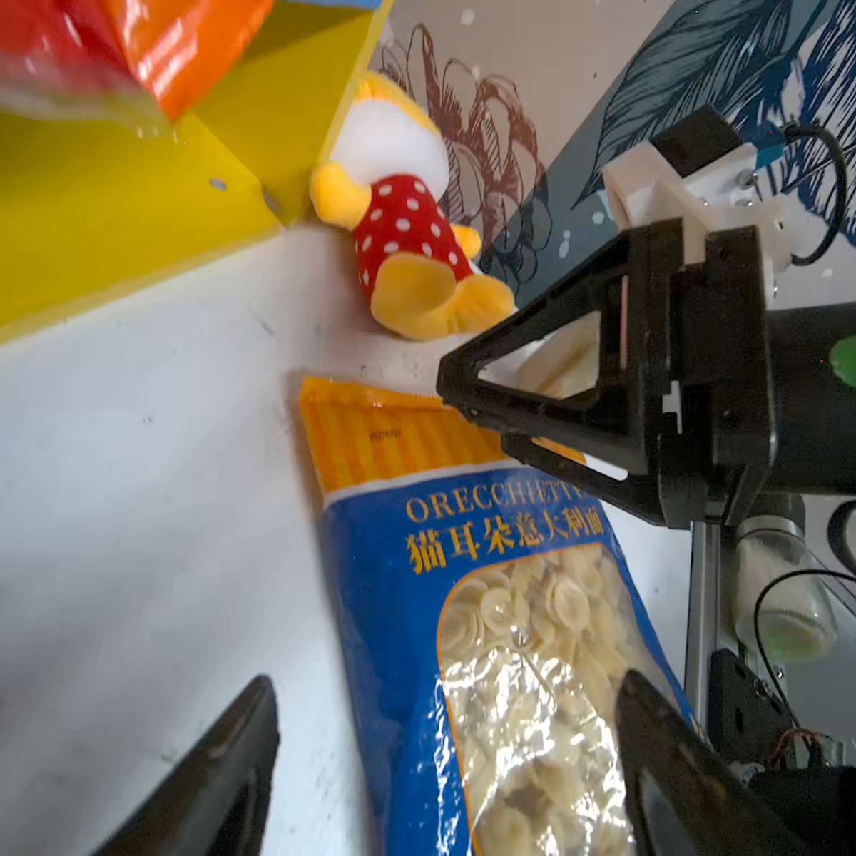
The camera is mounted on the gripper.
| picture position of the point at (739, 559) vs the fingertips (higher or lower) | Higher. |
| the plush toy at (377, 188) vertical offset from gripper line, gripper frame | Up 72 millimeters. |
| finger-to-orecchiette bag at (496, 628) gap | 119 millimeters. |
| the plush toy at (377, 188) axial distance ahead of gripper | 271 millimeters. |
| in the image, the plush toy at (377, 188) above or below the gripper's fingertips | Above. |
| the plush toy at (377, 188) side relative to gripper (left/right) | Left. |
